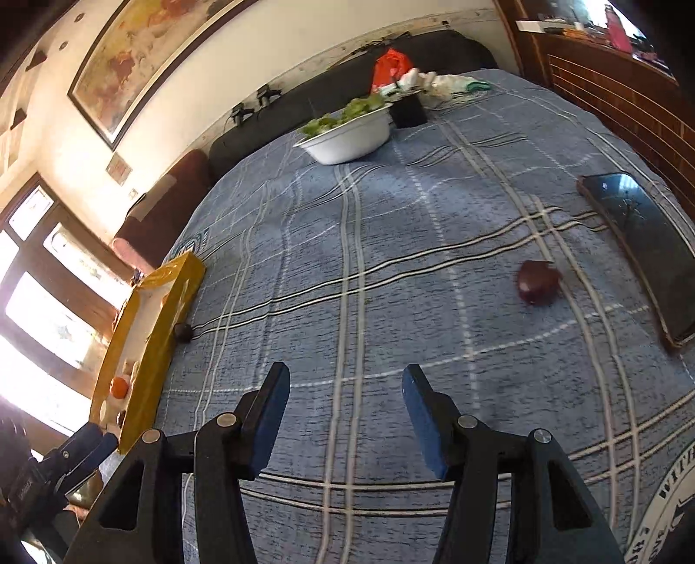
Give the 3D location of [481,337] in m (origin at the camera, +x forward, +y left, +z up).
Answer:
(0.138, -0.079, -0.022)

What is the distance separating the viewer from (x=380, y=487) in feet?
0.38

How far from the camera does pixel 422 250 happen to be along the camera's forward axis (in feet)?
0.65

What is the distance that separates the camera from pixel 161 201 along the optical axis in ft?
4.16

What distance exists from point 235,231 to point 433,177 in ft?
1.06

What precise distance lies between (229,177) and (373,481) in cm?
78.1

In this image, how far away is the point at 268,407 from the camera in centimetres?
8.5

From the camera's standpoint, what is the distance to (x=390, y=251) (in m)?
0.21

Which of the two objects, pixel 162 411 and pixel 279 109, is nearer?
pixel 162 411

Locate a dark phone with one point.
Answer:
(642, 242)

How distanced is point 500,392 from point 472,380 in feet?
0.06

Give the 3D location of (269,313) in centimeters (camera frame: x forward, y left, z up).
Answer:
(24.6, 7.1, -1.3)

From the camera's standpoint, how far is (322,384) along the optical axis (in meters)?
0.17

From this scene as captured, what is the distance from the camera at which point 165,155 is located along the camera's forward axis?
5.288ft

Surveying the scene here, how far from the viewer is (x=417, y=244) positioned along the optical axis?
0.20m

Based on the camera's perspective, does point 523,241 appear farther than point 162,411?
No

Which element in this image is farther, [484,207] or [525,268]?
[484,207]

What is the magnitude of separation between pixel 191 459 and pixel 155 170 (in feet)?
8.54
